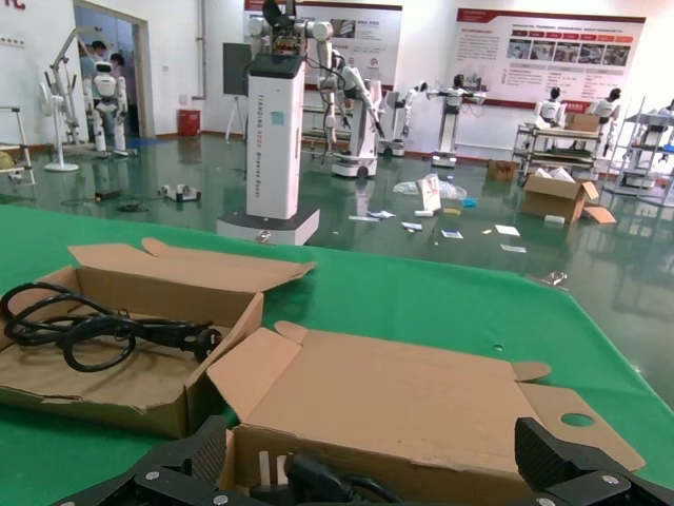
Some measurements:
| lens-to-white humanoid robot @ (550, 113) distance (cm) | 583.9 |
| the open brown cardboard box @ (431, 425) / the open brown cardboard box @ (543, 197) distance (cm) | 466.4 |
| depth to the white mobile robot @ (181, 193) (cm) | 393.6 |
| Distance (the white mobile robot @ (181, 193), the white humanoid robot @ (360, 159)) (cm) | 255.9 |
